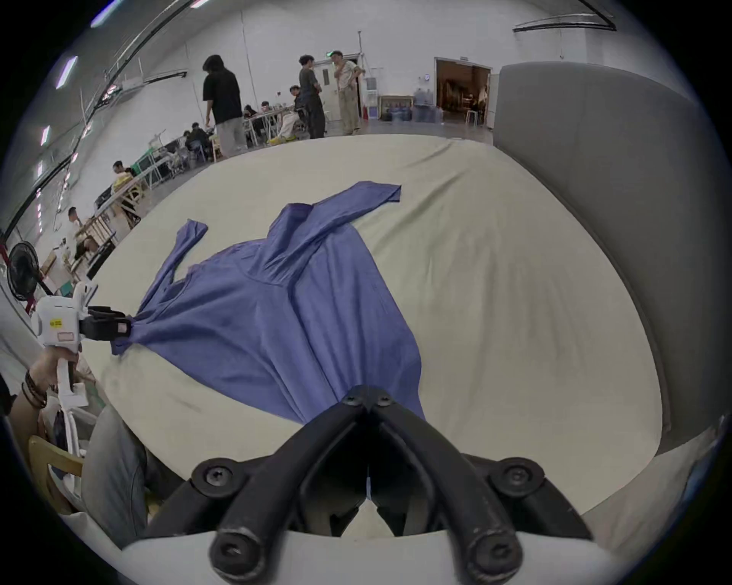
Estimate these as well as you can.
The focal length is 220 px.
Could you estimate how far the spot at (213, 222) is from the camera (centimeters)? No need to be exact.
50 cm

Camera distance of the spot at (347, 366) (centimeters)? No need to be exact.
23 cm

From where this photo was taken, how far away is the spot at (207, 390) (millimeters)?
212 mm

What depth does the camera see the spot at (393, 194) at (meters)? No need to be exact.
0.47 m

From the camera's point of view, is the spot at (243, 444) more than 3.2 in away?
yep

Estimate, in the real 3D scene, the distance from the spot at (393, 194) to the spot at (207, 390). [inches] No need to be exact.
20 in

